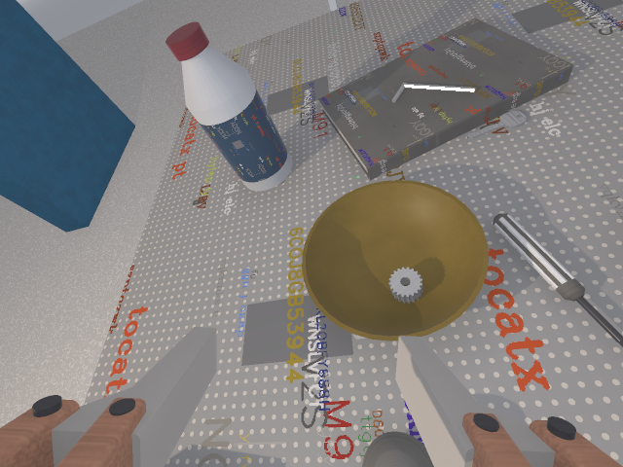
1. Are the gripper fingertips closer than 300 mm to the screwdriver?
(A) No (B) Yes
(B)
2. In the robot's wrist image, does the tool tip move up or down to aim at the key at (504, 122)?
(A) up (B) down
(A)
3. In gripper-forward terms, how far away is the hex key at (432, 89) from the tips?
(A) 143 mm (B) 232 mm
(B)
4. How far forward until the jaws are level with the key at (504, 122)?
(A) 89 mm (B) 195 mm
(B)
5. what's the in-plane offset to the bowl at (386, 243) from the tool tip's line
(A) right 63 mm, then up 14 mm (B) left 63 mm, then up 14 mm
(A)
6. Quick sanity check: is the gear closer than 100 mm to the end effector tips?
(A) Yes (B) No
(B)
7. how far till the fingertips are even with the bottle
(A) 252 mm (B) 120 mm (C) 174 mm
(C)
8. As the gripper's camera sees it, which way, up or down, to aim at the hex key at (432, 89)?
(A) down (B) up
(B)
